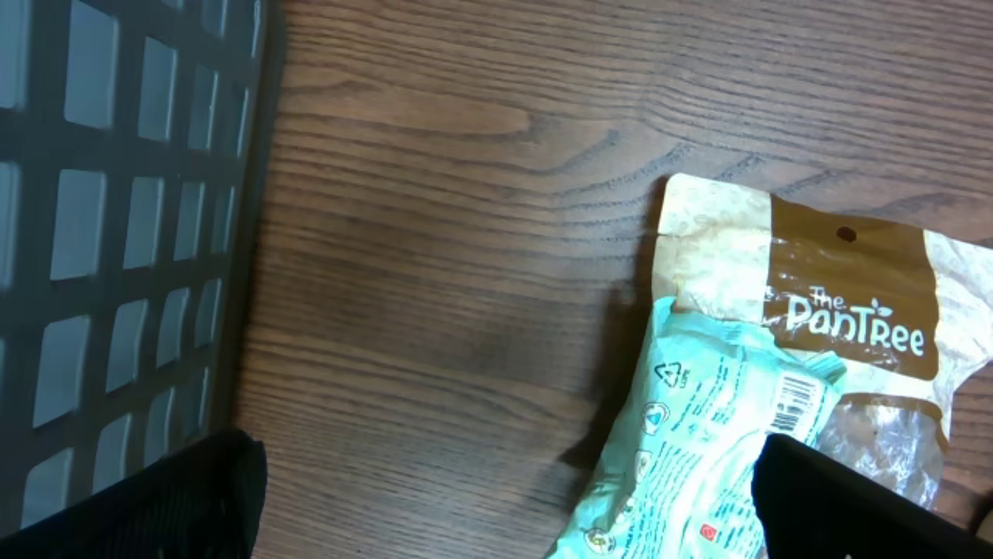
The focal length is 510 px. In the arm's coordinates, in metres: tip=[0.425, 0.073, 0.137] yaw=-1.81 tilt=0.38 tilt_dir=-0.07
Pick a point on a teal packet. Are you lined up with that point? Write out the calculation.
Teal packet: at (725, 390)
Going straight down, the gripper lands at: (516, 327)
Error right in the picture ≈ 0.076 m
Error up in the picture ≈ -0.012 m
Picture right, in the arm's axes = (cos(yaw), sin(yaw)) = (cos(-1.81), sin(-1.81)) = (-0.237, -0.972)
Picture up, in the arm's axes = (-sin(yaw), cos(yaw)) = (0.972, -0.237)
Move = error right * picture right + error up * picture up = 0.076 * (-0.237, -0.972) + (-0.012) * (0.972, -0.237) = (-0.030, -0.071) m
Goal = tip + move = (0.425, 0.073) + (-0.030, -0.071) = (0.395, 0.002) m
Length of the move = sqrt((-0.030)^2 + (-0.071)^2) = 0.077 m
Lined up (within 0.02 m)? 0.077 >= 0.02, so no
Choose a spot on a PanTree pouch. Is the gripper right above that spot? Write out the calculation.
PanTree pouch: at (863, 288)
Going straight down, the gripper lands at: (516, 327)
Error right in the picture ≈ 0.136 m
Error up in the picture ≈ 0.024 m
Picture right, in the arm's axes = (cos(yaw), sin(yaw)) = (cos(-1.81), sin(-1.81)) = (-0.237, -0.972)
Picture up, in the arm's axes = (-sin(yaw), cos(yaw)) = (0.972, -0.237)
Move = error right * picture right + error up * picture up = 0.136 * (-0.237, -0.972) + 0.024 * (0.972, -0.237) = (-0.009, -0.138) m
Goal = tip + move = (0.425, 0.073) + (-0.009, -0.138) = (0.416, -0.065) m
Length of the move = sqrt((-0.009)^2 + (-0.138)^2) = 0.138 m
Lined up (within 0.02 m)? 0.138 >= 0.02, so no
